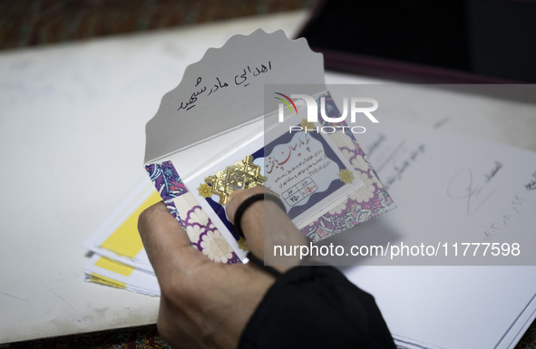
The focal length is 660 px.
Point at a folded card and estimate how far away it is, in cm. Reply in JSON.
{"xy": [258, 144], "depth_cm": 38.7}
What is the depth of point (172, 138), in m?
0.368
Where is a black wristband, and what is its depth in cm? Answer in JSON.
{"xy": [250, 203], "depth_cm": 34.9}
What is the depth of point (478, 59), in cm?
51.1
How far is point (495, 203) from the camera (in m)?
0.436
